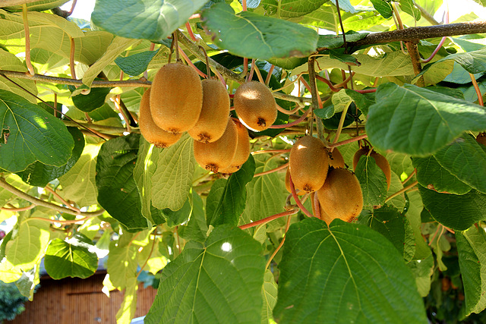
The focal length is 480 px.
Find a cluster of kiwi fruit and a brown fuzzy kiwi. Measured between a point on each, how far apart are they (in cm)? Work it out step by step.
Cluster of kiwi fruit: at (204, 115), depth ≈ 43.0 cm
Brown fuzzy kiwi: at (176, 98), depth ≈ 40.9 cm
Gap across the image ≈ 2.6 cm
Depth gap = 43.0 − 40.9 = 2.1 cm
Distance = √(gap across the image² + depth gap²) = √(2.6² + 2.1²) = 3.3 cm
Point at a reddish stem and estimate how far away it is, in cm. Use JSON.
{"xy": [268, 218], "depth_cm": 53.0}
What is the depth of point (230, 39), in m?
0.357
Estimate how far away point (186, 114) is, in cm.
41.1
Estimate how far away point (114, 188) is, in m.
0.694
